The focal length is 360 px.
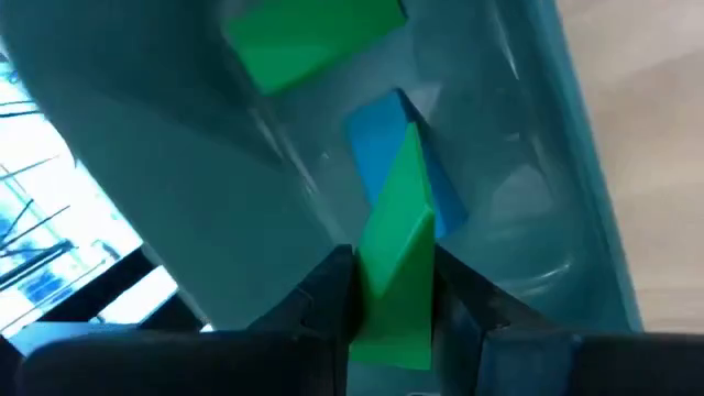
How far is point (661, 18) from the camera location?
102mm

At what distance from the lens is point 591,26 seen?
110 millimetres

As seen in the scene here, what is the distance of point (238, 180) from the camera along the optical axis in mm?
164

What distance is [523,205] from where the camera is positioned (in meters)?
0.148

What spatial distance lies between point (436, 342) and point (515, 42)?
3.93 inches

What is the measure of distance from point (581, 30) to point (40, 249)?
237.5 cm

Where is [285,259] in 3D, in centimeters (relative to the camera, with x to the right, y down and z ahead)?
(-3.4, 2.9, 17.6)

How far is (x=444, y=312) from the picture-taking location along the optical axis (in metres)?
0.079

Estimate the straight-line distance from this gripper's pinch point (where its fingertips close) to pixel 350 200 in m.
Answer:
0.078

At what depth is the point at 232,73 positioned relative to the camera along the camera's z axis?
0.162 metres

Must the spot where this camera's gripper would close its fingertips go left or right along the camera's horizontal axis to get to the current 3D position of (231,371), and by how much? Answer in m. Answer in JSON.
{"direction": "left", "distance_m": 0.022}

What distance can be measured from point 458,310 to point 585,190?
0.309 feet

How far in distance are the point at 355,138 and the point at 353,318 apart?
3.60 inches

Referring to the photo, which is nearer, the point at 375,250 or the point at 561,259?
the point at 375,250

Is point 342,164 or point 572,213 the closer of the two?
point 572,213

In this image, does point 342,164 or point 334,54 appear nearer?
point 334,54

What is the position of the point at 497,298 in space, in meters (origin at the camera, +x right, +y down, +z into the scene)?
(0.029, 0.020, 0.071)

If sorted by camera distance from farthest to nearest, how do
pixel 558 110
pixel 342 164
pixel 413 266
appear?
pixel 342 164, pixel 558 110, pixel 413 266

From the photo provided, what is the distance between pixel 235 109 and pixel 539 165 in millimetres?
133

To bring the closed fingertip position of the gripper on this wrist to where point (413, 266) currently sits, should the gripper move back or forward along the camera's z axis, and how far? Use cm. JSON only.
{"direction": "back", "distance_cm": 3.4}

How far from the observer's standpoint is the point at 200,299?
0.475 ft

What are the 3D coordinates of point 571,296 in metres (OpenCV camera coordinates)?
(0.098, 0.043, 0.159)

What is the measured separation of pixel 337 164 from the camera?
0.176m

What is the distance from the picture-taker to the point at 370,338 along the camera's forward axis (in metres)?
0.085

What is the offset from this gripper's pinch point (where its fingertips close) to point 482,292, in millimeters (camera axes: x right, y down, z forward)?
(17, 0, -36)

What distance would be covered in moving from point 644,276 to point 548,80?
0.092 meters

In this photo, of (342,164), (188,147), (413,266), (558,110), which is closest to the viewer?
(413,266)
